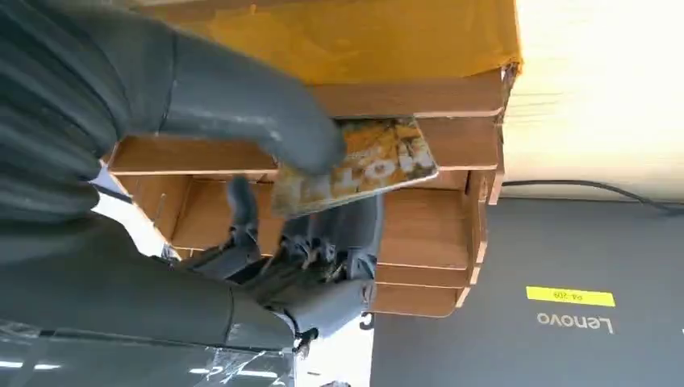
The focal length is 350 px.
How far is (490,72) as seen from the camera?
15.5cm

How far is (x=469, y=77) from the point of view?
0.510 feet

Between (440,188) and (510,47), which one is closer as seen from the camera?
(510,47)

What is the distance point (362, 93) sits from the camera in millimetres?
158

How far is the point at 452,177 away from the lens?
8.94 inches

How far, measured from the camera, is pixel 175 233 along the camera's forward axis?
0.811ft

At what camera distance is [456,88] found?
154 millimetres

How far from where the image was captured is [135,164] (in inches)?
7.32

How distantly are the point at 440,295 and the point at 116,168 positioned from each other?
21.7 centimetres

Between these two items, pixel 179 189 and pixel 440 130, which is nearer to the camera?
pixel 440 130

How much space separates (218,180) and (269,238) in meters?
0.067

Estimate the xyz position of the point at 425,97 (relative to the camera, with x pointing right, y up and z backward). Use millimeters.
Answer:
(36, 43, -153)

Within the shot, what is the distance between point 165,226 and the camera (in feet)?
0.781

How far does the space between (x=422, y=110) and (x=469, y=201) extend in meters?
0.094

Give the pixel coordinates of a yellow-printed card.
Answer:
(366, 161)

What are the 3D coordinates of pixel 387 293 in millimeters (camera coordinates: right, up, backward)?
(32, -69, -249)

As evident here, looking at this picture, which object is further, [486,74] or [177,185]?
[177,185]
